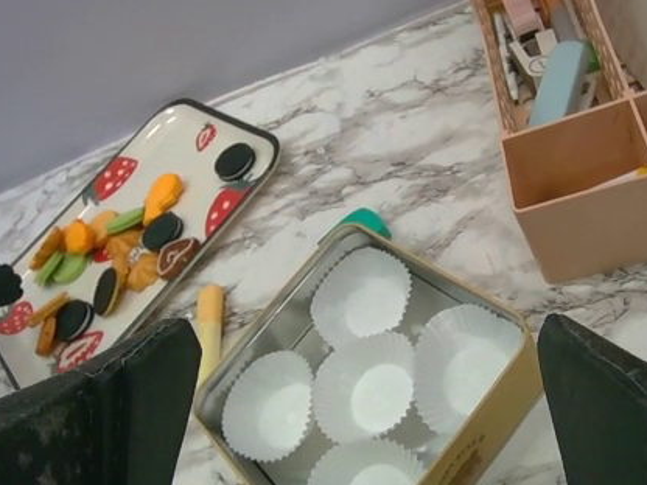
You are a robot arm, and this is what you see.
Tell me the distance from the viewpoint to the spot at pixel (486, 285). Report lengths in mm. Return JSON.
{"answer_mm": 437}
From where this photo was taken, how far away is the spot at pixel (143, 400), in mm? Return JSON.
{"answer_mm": 121}
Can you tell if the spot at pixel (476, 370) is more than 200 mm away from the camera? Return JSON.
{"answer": true}
